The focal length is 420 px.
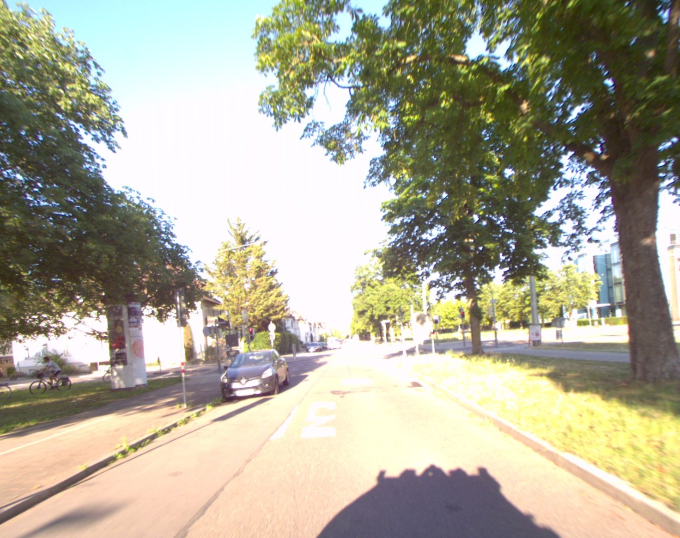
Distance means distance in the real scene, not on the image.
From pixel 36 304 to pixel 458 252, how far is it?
1963 cm

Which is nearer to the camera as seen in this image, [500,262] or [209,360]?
[500,262]

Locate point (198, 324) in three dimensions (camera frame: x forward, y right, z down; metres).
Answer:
(49.07, -16.64, 6.55)

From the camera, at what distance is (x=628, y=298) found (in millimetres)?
7738

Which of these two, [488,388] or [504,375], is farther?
[504,375]

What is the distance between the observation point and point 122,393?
53.8 ft

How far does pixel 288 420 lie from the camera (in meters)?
8.83

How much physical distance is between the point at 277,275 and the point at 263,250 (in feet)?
12.8

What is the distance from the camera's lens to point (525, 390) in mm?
8783

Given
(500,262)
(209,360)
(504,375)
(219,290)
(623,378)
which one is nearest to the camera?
(623,378)

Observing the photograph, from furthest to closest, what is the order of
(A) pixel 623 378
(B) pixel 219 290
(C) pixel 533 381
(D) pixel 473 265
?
(B) pixel 219 290 > (D) pixel 473 265 > (C) pixel 533 381 > (A) pixel 623 378

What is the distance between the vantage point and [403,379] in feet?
51.1

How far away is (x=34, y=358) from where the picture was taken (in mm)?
48113

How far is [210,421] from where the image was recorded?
9750mm

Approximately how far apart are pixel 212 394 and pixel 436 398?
841cm

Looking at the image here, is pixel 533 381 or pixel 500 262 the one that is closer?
pixel 533 381

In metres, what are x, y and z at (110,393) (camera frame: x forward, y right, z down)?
(17.87, -10.10, 5.44)

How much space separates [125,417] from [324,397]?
539 cm

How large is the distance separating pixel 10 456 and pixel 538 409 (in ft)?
31.0

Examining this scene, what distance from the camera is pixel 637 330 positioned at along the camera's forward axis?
7517 mm

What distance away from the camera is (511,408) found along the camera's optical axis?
7.39 meters

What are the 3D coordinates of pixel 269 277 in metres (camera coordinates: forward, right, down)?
(49.67, -8.29, 1.15)

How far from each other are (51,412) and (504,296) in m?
72.5
